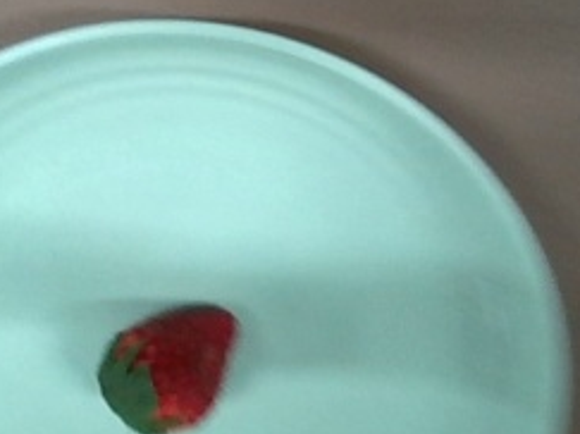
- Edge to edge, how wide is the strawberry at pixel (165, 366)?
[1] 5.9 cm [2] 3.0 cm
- [2]
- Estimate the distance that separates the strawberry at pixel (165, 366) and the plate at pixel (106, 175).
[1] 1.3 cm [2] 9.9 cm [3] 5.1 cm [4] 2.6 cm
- [3]
